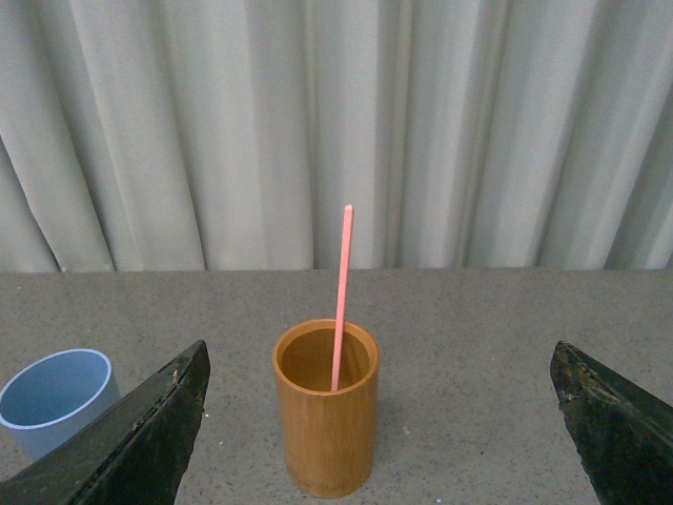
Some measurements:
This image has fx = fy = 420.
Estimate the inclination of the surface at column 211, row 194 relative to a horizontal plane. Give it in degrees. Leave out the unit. 85
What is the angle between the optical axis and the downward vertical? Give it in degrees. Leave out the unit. 60
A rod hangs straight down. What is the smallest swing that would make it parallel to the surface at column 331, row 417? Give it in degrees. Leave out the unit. 1
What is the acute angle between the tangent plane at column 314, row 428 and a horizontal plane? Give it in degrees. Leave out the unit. 89
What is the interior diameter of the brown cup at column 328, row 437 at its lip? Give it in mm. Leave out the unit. 75
